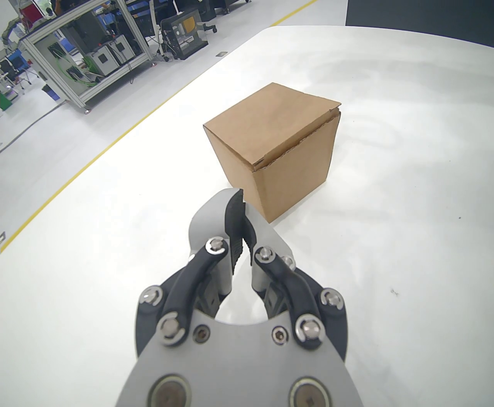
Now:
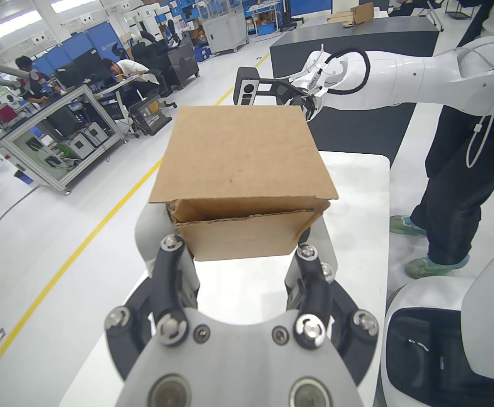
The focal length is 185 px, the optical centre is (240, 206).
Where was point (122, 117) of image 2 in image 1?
[153, 33]
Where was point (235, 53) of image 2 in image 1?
out of view
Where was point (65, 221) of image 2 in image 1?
[79, 139]
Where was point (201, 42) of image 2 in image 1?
out of view
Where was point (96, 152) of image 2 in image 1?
[120, 71]
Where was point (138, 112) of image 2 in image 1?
[170, 27]
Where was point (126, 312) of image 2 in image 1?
on the gripper
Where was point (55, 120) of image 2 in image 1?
[81, 27]
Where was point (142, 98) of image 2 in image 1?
[178, 11]
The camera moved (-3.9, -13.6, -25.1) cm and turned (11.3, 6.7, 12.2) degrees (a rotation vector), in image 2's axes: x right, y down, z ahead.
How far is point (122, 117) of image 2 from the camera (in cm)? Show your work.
Same point in image 1: (153, 33)
Lens distortion: too large to triangulate
Estimated depth ≈ 278.1 cm
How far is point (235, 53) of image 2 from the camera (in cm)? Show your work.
Same point in image 1: out of view, so can't triangulate
Estimated depth ≈ 482.3 cm
